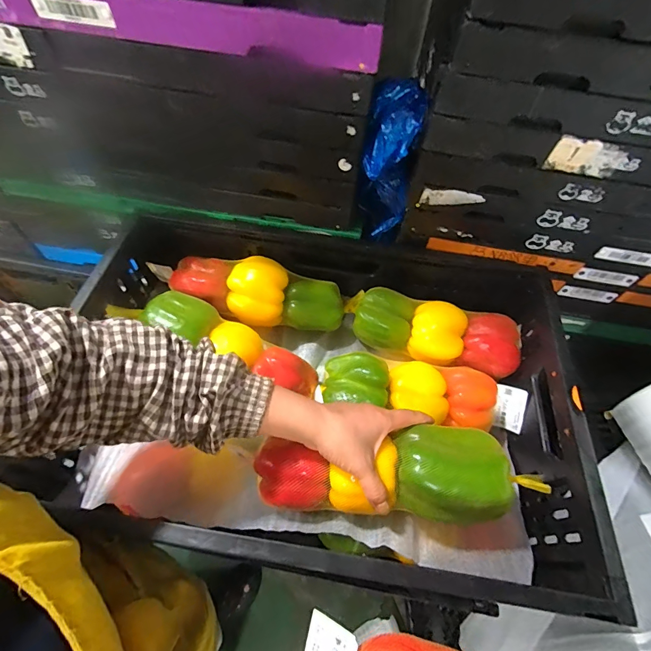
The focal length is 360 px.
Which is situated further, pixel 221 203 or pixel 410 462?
pixel 221 203

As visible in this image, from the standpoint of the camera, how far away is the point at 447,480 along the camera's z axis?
35.0cm

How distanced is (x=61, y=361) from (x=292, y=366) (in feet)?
0.919

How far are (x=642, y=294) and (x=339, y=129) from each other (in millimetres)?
500

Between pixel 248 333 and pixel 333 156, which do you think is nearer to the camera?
pixel 333 156

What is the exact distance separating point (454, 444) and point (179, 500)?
0.333 m

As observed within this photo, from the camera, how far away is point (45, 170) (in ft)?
1.751

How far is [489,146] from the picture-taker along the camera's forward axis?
1.272 ft

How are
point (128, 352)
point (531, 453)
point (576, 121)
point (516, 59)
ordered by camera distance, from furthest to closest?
1. point (531, 453)
2. point (576, 121)
3. point (516, 59)
4. point (128, 352)

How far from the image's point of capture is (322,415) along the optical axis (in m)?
0.346

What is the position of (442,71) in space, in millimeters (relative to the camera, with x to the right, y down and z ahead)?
(110, -239, 340)

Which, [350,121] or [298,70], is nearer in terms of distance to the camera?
[298,70]

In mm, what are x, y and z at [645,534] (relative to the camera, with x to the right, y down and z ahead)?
(452, 296, 509)

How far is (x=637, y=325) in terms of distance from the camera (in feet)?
1.958

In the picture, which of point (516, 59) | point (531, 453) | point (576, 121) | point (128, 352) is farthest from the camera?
point (531, 453)

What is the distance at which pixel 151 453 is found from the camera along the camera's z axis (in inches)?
18.60

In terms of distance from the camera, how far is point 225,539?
31.3cm

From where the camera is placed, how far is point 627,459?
0.535 metres

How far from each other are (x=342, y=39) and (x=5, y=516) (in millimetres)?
440

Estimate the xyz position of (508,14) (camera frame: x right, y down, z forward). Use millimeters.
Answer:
(152, -258, 299)

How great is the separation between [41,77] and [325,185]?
0.349m

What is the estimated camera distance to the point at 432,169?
1.388 feet

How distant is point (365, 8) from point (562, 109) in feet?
0.687
